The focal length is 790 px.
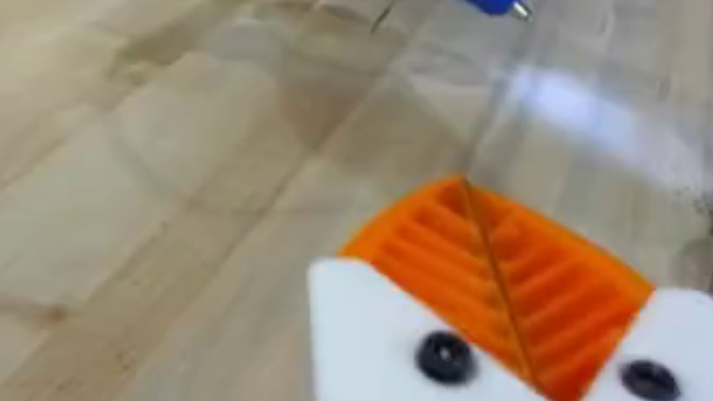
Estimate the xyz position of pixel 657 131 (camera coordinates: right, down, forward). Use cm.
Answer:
(21.2, -5.0, 58.6)

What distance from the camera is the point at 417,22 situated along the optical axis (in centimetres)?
67.9

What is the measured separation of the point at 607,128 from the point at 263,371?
1.098 feet

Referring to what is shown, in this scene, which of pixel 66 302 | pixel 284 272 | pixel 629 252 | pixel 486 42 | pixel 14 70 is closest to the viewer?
pixel 66 302

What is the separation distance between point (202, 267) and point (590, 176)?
26.4 centimetres

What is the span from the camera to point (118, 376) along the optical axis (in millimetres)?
345

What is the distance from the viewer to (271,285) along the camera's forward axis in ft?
1.330

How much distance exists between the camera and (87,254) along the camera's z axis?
1.316 feet

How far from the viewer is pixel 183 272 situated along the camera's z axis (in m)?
0.402

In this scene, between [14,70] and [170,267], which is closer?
[170,267]

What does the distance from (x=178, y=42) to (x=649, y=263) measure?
1.190 feet

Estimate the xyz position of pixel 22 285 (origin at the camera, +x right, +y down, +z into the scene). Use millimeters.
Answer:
(-165, 42, 378)

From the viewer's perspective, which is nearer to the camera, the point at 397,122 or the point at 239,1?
the point at 397,122

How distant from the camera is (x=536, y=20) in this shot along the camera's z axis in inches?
28.16

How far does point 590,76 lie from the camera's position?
64.0cm

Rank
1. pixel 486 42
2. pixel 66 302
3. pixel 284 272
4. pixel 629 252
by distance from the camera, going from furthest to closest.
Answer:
pixel 486 42
pixel 629 252
pixel 284 272
pixel 66 302

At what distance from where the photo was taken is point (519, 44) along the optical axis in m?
0.670

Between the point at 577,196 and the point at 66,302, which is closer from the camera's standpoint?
the point at 66,302

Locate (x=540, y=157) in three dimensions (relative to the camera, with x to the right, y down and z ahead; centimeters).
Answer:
(12.0, -2.9, 53.8)

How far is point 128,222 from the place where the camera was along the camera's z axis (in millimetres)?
425

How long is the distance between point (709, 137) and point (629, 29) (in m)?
0.171

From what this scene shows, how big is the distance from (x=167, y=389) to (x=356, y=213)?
0.531 ft

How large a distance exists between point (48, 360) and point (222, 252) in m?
0.108
